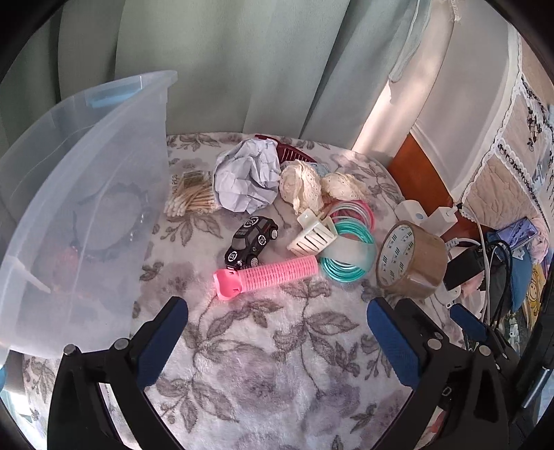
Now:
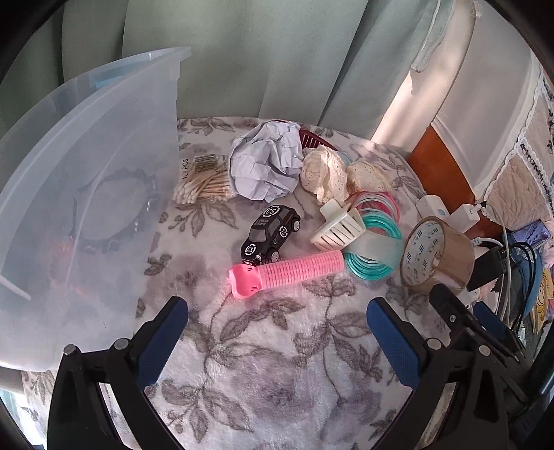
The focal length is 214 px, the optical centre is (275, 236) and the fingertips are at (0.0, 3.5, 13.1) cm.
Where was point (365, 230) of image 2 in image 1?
[337, 236]
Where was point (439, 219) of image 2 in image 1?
[410, 223]
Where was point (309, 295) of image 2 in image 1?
[287, 296]
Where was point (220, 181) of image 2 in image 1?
[206, 195]
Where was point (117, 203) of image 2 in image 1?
[114, 215]
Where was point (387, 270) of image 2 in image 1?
[361, 272]
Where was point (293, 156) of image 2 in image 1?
[271, 171]
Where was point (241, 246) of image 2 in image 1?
[225, 254]
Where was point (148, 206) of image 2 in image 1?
[142, 218]
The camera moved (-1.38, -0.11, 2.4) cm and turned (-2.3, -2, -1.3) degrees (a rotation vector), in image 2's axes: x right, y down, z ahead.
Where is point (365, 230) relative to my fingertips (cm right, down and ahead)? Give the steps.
In image 1: (337, 236)
Lens distortion: too large to triangulate
Depth by eye ≈ 19.9 cm
Right of the camera ≈ 8.9 cm
Down from the camera ≈ -0.7 cm
Offset = (right, down, depth) - fingertips = (8.9, -0.7, 19.9) - (0.0, 3.5, 13.1) = (8.9, -4.2, 6.8) cm
Is that point where the fingertips would close? no
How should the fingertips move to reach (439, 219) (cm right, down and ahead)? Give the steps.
In image 1: (410, 223)
Lens distortion: too large to triangulate
Depth by eye ≈ 18.1 cm
Right of the camera ≈ 17.8 cm
Down from the camera ≈ -1.9 cm
Offset = (right, down, depth) - fingertips = (17.8, -1.9, 18.1) - (0.0, 3.5, 13.1) = (17.8, -5.4, 5.0) cm
Is that point where the fingertips would close? no
